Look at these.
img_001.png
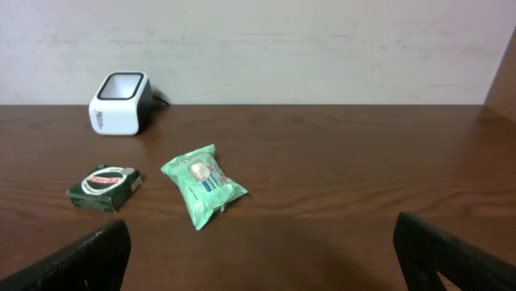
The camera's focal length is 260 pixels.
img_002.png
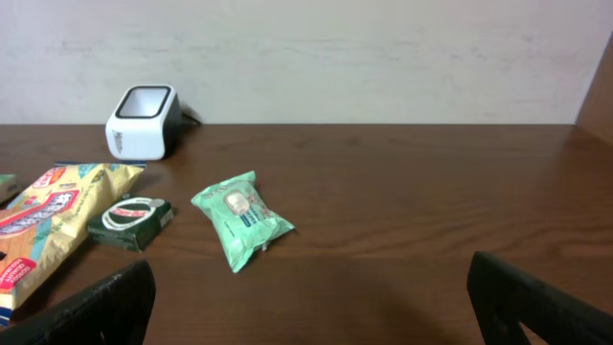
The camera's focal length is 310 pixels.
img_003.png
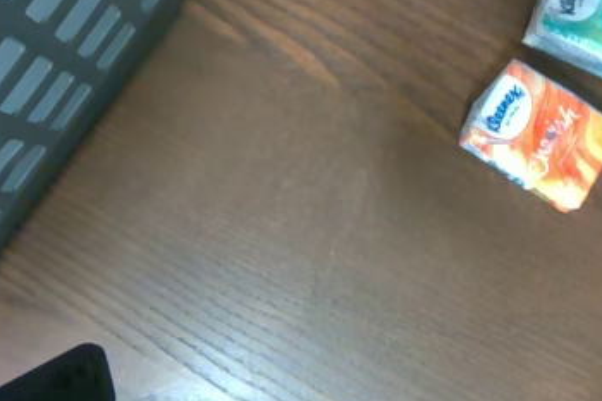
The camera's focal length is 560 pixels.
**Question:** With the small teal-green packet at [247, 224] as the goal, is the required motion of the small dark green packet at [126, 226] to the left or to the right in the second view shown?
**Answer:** right

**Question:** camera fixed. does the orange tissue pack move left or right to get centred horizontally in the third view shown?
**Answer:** left

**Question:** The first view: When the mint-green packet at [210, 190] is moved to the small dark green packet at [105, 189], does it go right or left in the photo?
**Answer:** left

